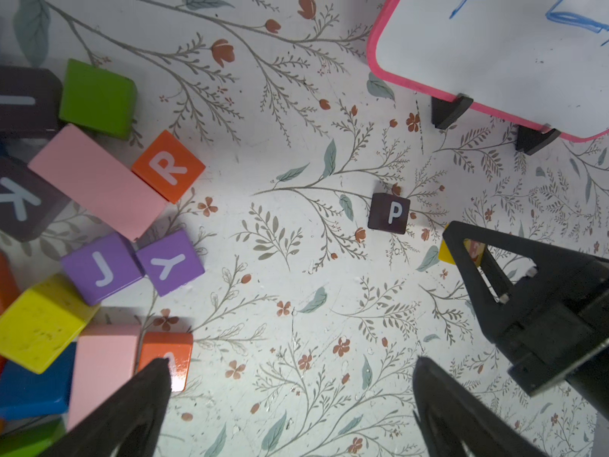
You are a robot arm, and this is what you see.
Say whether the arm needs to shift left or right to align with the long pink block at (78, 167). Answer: left
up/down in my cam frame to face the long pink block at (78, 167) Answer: up
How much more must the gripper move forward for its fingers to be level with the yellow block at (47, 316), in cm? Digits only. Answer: 3.0
